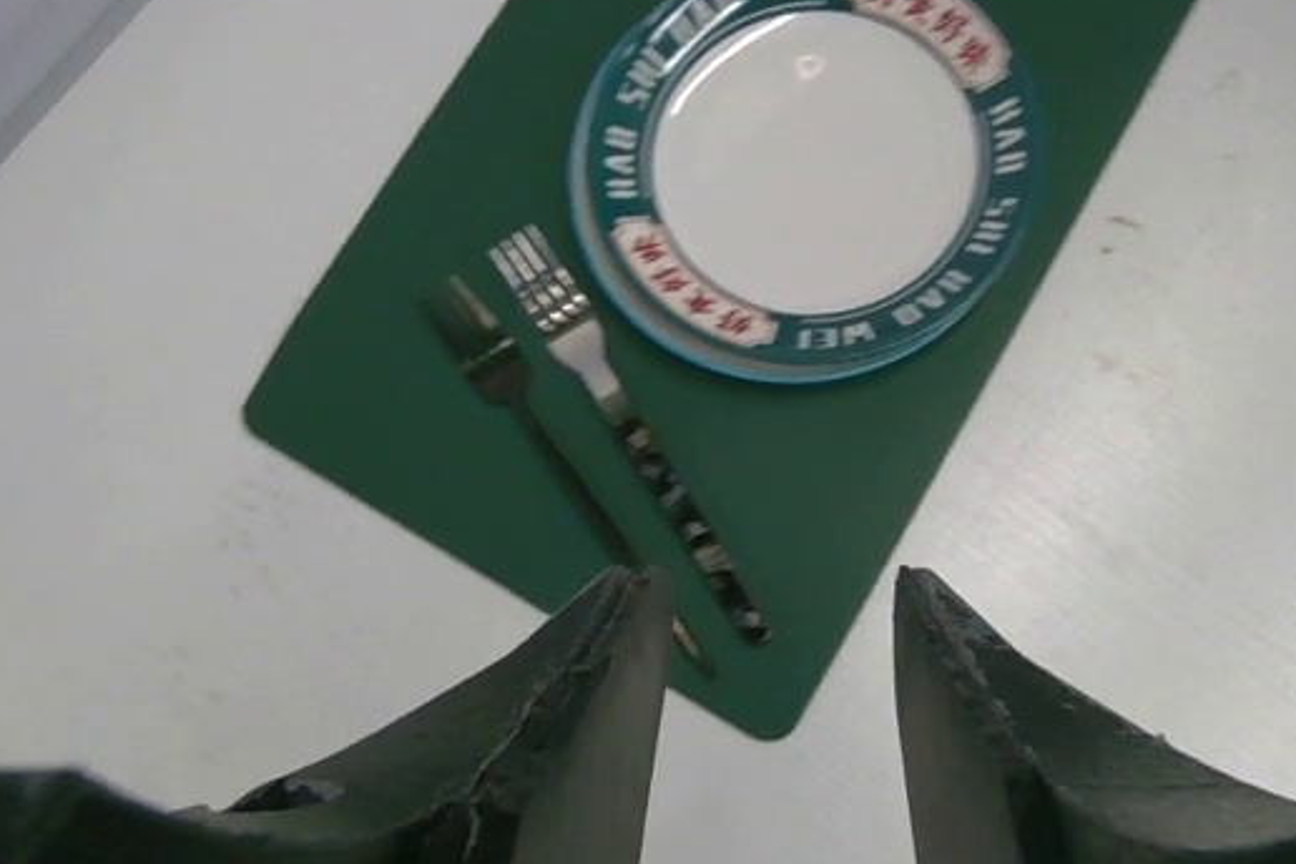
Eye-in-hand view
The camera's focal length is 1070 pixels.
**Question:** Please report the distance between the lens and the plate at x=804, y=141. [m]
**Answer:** Maybe 0.484 metres.

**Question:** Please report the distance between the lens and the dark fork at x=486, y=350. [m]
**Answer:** Maybe 0.497 metres.

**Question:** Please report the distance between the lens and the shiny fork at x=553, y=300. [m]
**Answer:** Maybe 0.497 metres.

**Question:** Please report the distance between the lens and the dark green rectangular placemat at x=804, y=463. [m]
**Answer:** Maybe 0.477 metres.

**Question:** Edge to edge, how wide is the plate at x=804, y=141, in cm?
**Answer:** Around 21.0 centimetres, I'd say.

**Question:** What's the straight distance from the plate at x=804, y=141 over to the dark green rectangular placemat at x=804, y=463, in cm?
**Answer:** Roughly 14.9 centimetres.

